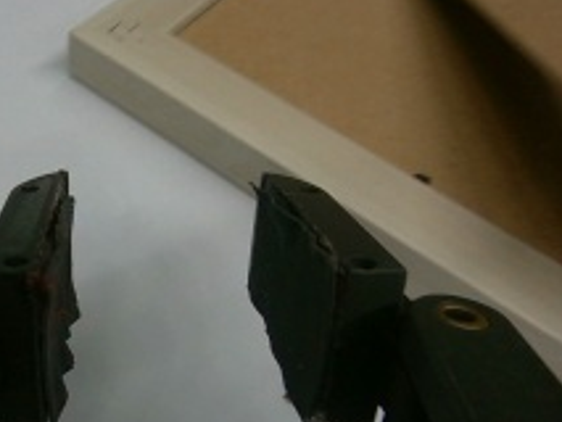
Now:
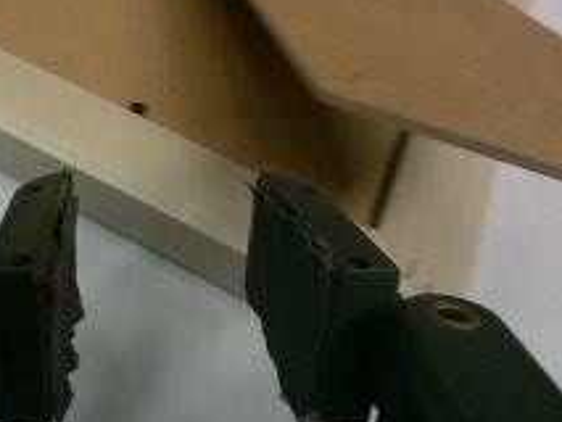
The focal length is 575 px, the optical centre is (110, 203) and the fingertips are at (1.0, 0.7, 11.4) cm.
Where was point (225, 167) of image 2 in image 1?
[516, 246]
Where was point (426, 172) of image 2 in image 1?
out of view
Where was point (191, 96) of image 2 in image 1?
[468, 174]
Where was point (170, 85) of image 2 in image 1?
[448, 161]
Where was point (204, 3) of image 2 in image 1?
[469, 88]
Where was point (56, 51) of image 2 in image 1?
[343, 116]
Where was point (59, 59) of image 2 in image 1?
[346, 124]
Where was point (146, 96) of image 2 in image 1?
[428, 168]
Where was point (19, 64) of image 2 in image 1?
[316, 125]
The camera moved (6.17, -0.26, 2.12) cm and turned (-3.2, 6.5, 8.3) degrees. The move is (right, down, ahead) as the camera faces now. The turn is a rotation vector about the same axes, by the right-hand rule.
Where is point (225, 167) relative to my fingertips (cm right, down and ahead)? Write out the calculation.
In image 1: (516, 246)
Lens distortion: small
With the camera's turn undone = (516, 246) rotated by (3.2, -6.5, -8.3) degrees = (425, 162)
Disparity in x = 425 - 225 = 200 px
Pixels from centre = 425 - 110 = 315 px
Depth = (focal length * move right - pixels from centre * move ahead) / disparity = (575 * 6.17 - 315 * 2.12) / 200 = (3547.75 - 667.8) / 200 = 2879.95 / 200 = 14.4 cm
Right of the camera = (x - centre x) * depth / focal length = (225 - 110) * 14.4 / 575 = 2.9 cm
Down from the camera = (y - centre y) * depth / focal length = (167 - 203) * 14.4 / 575 = -0.9 cm
From the fingertips = (right, down, depth) - fingertips = (2.9, -0.9, 14.4) - (1.0, 0.7, 11.4) = (1.9, -1.6, 3.0) cm
Is that point where the fingertips would close? no
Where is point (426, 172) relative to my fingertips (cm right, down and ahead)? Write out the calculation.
In image 1: out of view, so can't triangulate
Depth by eye ~ 14.4 cm
Right of the camera = (x - centre x) * depth / focal length = (426 - 110) * 14.4 / 575 = 7.9 cm
Down from the camera = (y - centre y) * depth / focal length = (172 - 203) * 14.4 / 575 = -0.8 cm
From the fingertips = (right, down, depth) - fingertips = (7.9, -0.8, 14.4) - (1.0, 0.7, 11.4) = (6.9, -1.5, 3.0) cm
Is that point where the fingertips would close? no
